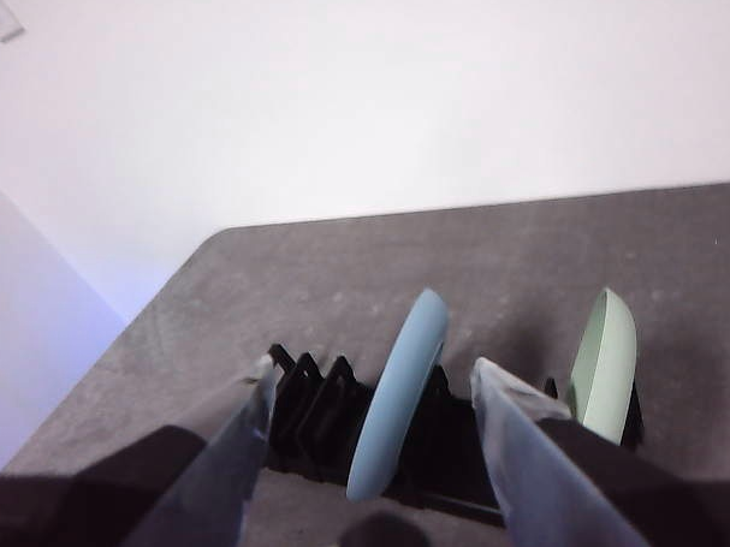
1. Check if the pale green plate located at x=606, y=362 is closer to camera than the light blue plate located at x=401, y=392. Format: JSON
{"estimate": true}
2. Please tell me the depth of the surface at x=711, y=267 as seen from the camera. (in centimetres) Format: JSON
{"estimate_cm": 58}
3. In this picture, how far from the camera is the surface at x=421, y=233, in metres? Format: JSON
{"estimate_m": 0.85}
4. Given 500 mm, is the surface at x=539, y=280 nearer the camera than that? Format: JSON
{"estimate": false}
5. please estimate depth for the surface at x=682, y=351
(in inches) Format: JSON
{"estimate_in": 21}
